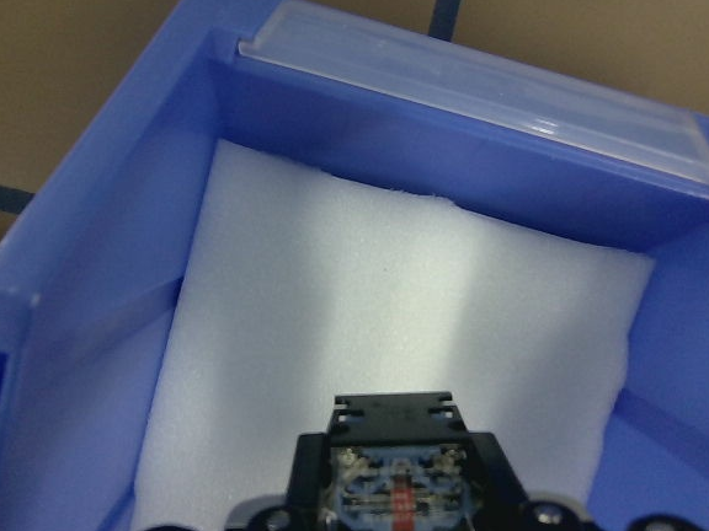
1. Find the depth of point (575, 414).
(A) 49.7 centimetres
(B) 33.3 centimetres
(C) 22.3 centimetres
C
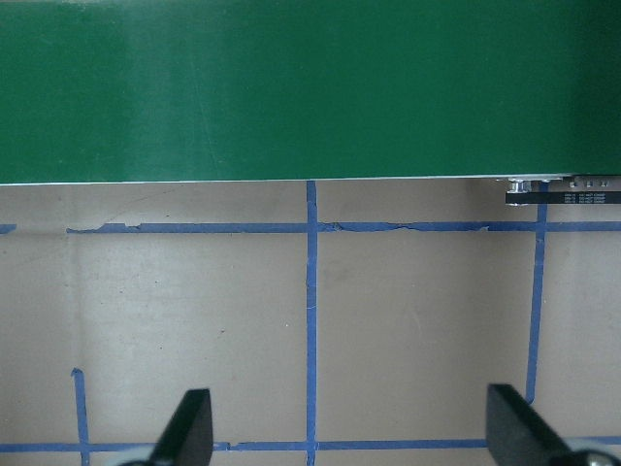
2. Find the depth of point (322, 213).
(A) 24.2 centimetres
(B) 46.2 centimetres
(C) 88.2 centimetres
B
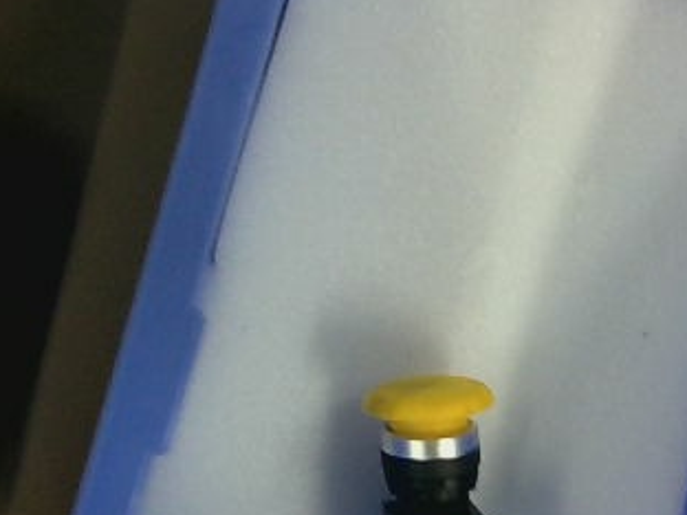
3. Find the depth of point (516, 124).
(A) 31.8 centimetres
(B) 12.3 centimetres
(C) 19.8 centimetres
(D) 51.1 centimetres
A
